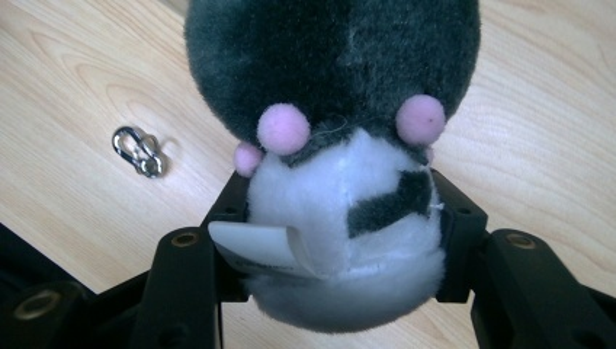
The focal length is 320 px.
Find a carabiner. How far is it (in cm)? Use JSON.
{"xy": [137, 150], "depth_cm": 24.2}
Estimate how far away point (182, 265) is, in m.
0.065
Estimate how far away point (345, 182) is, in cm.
6.9
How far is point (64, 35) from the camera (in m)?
0.246
